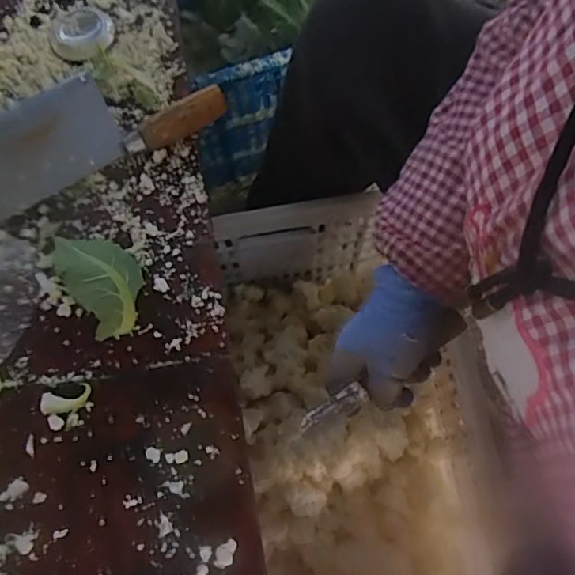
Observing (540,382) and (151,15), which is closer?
(540,382)

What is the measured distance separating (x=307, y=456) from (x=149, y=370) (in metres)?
0.23

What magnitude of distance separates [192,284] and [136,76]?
0.22 meters

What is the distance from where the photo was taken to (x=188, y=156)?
53.0 cm

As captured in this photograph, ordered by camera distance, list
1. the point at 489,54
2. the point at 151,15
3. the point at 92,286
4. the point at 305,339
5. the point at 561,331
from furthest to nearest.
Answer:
the point at 305,339
the point at 151,15
the point at 92,286
the point at 489,54
the point at 561,331

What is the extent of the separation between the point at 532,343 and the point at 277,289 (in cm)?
58.5

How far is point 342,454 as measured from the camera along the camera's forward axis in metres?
0.59

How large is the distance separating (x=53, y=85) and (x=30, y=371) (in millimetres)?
275

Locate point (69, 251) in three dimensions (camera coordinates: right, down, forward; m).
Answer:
(-0.190, -0.028, 0.479)

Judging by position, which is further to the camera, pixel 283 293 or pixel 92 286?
pixel 283 293

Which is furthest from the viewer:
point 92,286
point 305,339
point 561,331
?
point 305,339

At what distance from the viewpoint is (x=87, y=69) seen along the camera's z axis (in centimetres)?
54.9

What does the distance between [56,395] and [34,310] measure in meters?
0.08

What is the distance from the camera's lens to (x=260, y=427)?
653mm

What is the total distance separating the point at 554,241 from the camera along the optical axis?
0.20 meters

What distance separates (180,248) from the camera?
499mm

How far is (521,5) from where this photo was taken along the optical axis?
38.1 cm

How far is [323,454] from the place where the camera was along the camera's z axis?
594 millimetres

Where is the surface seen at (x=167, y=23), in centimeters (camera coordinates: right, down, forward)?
(-12.1, -25.5, 58.0)

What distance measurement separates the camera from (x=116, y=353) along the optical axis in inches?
18.33

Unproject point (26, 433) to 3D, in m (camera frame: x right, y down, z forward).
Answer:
(-0.215, 0.122, 0.436)

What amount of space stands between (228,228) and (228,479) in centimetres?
29.3

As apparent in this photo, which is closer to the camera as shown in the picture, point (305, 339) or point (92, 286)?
point (92, 286)
